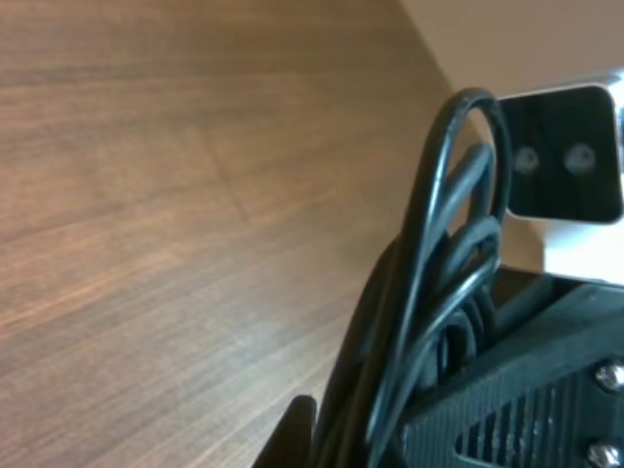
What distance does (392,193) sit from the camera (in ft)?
1.808

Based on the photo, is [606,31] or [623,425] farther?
[606,31]

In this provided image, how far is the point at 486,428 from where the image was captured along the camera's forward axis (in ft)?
0.334

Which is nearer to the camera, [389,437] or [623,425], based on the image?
[389,437]

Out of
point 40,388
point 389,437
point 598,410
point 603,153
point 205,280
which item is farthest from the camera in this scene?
point 205,280

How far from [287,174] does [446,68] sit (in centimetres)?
42.4

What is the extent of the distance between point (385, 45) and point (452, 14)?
0.442ft

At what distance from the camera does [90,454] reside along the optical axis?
10.94 inches

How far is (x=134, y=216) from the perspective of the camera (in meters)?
0.353

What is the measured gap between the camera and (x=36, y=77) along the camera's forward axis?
350mm

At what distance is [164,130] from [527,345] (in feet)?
1.151

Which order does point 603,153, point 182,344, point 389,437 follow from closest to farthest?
1. point 389,437
2. point 603,153
3. point 182,344

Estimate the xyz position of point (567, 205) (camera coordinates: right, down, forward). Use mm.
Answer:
(76, -8, 144)

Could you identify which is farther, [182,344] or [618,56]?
[618,56]

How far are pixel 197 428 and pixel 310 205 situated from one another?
8.72 inches

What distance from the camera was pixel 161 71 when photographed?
0.420 meters

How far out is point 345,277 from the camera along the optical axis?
45.5 cm

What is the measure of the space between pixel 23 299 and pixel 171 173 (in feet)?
0.459

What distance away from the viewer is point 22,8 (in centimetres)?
36.5

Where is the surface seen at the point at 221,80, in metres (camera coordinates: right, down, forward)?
(-0.081, -0.138, 0.458)

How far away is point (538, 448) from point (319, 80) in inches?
19.59

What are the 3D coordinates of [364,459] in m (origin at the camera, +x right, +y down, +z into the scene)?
(0.007, 0.031, 0.067)

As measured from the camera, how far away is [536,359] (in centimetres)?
10.4
